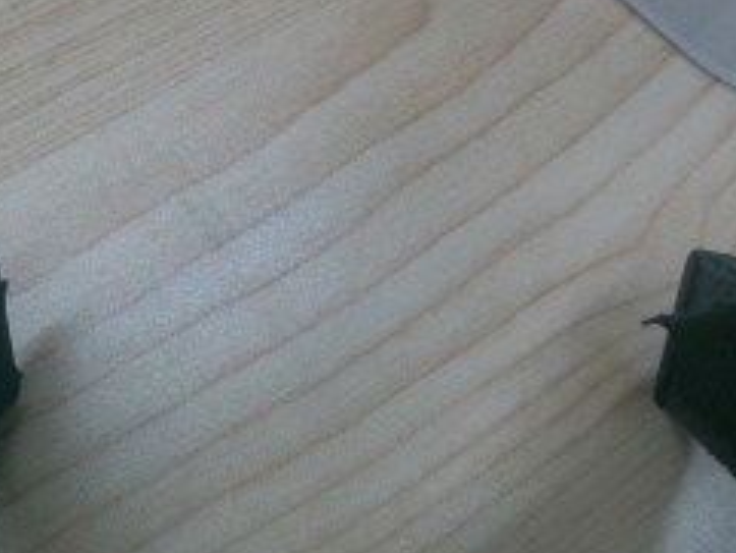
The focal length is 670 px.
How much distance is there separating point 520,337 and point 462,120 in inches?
1.53

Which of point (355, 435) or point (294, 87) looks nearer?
point (355, 435)

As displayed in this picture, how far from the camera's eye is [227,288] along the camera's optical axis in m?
0.10

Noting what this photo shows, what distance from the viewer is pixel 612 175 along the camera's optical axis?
0.12 metres

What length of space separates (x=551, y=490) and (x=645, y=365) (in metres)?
0.02

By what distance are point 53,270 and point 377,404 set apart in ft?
0.17

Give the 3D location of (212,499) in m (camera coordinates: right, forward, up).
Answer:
(-0.021, 0.087, -0.030)

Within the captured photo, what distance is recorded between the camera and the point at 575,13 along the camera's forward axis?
0.13 meters

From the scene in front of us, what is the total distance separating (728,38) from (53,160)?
0.399ft

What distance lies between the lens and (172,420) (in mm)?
90

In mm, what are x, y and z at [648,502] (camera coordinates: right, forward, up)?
(37, 94, -30)

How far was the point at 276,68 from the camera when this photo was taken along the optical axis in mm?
116

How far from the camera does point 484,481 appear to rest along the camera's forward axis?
0.09 m

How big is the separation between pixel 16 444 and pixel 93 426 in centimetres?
1.1

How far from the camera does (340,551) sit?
0.09 metres

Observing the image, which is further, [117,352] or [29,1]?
[29,1]

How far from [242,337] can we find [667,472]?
62 millimetres

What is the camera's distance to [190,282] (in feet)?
0.32

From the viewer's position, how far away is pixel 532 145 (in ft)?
0.38

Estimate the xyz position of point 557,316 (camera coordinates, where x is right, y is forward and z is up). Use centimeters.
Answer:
(2.8, 10.3, -0.6)

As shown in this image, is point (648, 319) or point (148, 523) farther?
point (648, 319)
